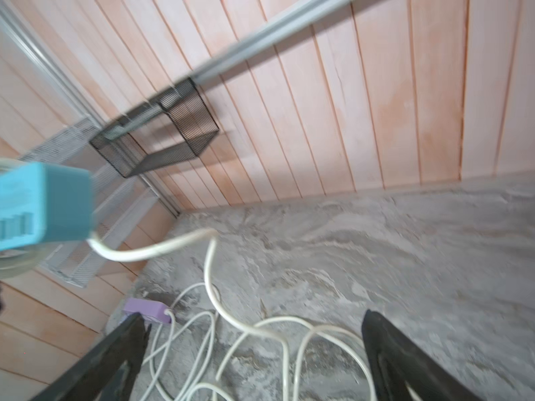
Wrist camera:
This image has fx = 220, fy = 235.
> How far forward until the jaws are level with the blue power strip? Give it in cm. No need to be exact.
6 cm.
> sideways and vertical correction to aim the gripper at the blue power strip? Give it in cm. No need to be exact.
Left by 14 cm, up by 2 cm.
